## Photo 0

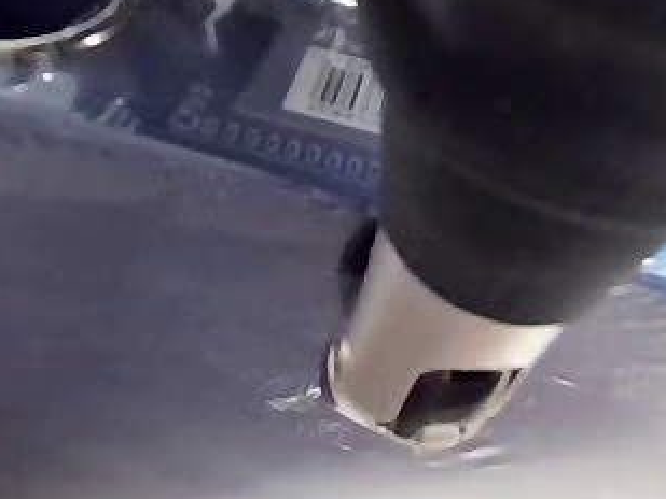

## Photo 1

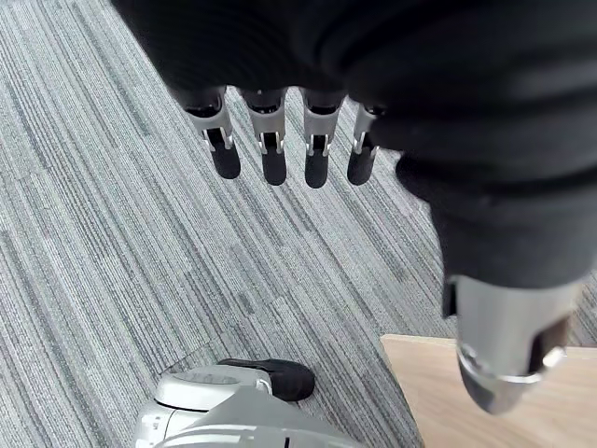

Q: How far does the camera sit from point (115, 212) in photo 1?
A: It's 0.57 meters away.
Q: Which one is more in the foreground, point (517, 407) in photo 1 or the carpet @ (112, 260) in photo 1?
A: Point (517, 407) in photo 1 is nearer.
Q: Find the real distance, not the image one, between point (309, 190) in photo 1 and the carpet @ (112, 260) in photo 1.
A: 0.43 meters or so.
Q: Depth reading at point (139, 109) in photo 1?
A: Point (139, 109) in photo 1 sits about 0.64 meters away.
